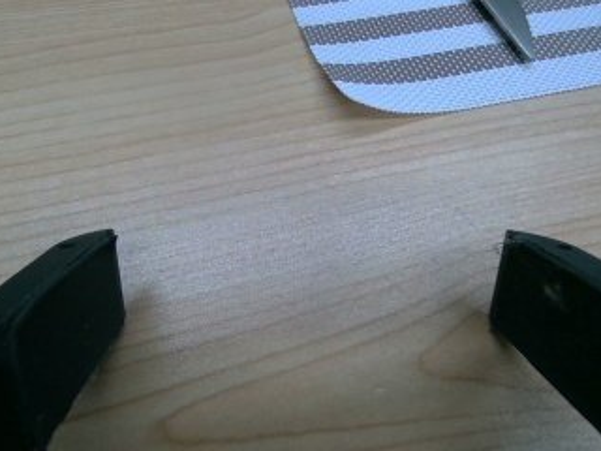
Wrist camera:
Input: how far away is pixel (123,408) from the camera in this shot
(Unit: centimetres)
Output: Roughly 8.8 cm.
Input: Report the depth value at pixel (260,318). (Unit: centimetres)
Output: It's 10.0 cm away.
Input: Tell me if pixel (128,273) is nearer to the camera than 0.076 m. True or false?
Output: false
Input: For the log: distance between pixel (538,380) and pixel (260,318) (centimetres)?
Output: Somewhere around 6.6 cm.
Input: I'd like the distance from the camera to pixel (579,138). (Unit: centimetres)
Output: 13.3 cm from the camera.
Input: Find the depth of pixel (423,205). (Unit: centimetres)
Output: About 11.8 cm.
